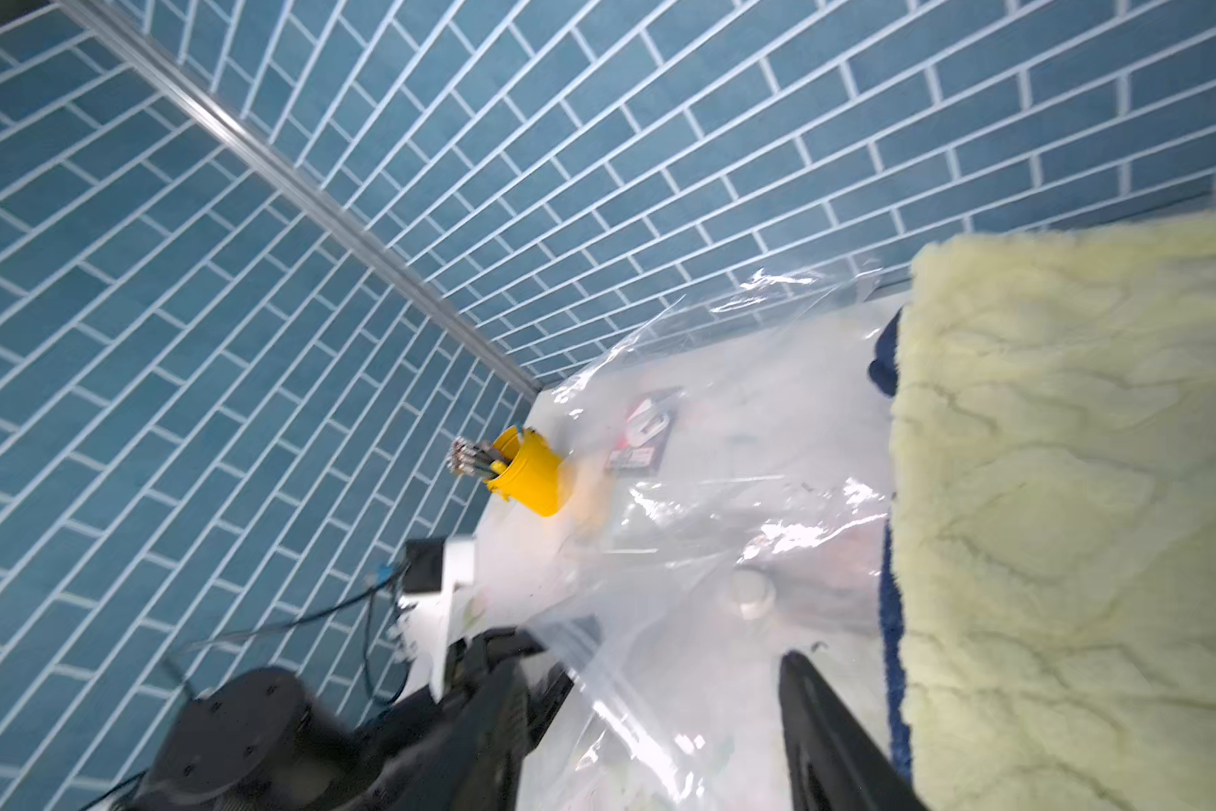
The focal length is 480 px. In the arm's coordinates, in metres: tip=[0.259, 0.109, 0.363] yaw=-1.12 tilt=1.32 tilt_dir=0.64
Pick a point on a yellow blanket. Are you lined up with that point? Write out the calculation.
Yellow blanket: at (1096, 513)
Spot straight below the gripper: below the picture
Gap right in the picture ≈ 0.116 m
Gap up in the picture ≈ 0.085 m
Picture right, in the arm's axes = (cos(yaw), sin(yaw)) = (cos(-1.12), sin(-1.12)) = (0.436, -0.900)
Picture up, in the arm's axes = (-sin(yaw), cos(yaw)) = (0.900, 0.436)
Move = gap right · picture right + gap up · picture up = 0.116 · (0.436, -0.900) + 0.085 · (0.900, 0.436) = (0.127, -0.067) m
New position = tip + move = (0.259, 0.109) + (0.127, -0.067) = (0.386, 0.042) m
Length of the move = √(0.127² + (-0.067)²) = 0.144 m
Lined up (within 0.02 m)? 0.144 ≥ 0.02, so no
